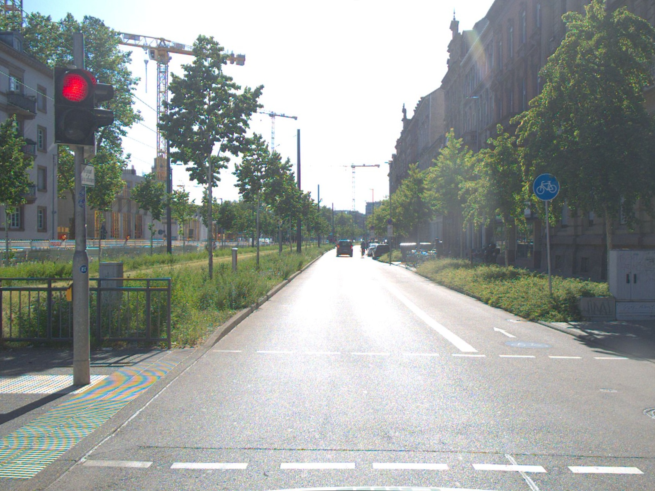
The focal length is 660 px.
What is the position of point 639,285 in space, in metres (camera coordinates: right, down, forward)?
(6.77, 0.84, 14.12)

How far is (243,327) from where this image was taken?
12040 mm

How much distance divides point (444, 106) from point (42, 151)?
130 feet

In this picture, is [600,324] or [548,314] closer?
[600,324]

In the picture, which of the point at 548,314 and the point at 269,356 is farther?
the point at 548,314

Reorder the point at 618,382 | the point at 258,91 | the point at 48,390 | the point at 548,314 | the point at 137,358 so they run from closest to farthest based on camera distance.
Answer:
the point at 48,390
the point at 618,382
the point at 137,358
the point at 548,314
the point at 258,91

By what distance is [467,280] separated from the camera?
76.7 ft

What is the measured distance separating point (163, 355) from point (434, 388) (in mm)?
3811

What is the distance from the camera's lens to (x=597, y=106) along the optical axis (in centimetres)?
1481

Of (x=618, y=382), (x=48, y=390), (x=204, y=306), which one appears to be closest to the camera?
(x=48, y=390)

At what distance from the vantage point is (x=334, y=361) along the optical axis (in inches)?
347

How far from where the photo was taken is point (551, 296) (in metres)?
15.2

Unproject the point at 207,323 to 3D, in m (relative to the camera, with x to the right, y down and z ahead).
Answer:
(-2.07, 1.29, 11.52)

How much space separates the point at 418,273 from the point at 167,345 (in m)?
26.7

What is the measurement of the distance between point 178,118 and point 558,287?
10.0m

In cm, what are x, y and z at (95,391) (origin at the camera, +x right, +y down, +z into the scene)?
(-233, 140, 677)

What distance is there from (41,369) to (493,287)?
14.2 meters

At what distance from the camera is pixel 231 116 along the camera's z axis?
1711 centimetres

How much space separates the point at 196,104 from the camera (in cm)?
1585

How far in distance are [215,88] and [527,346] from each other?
9.69 m

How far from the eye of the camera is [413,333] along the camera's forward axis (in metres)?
11.7

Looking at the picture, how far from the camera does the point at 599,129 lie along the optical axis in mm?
14864

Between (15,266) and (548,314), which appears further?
(15,266)
